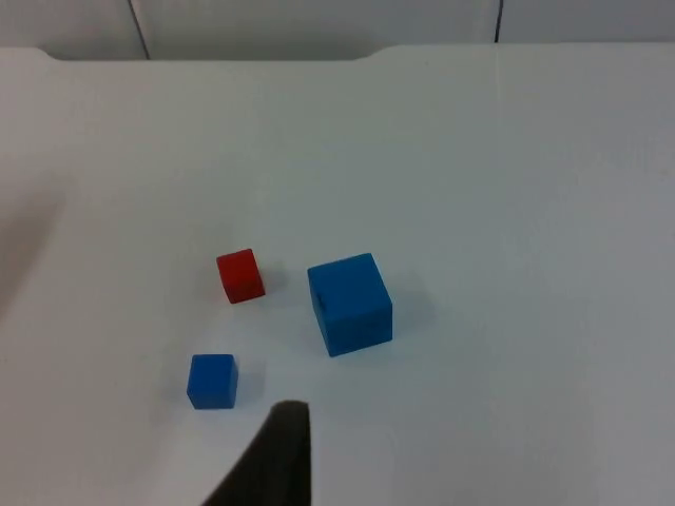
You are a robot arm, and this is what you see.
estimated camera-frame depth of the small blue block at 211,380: 43.3 centimeters
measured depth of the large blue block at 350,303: 43.9 centimeters
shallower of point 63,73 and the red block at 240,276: the red block at 240,276
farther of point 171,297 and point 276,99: point 276,99
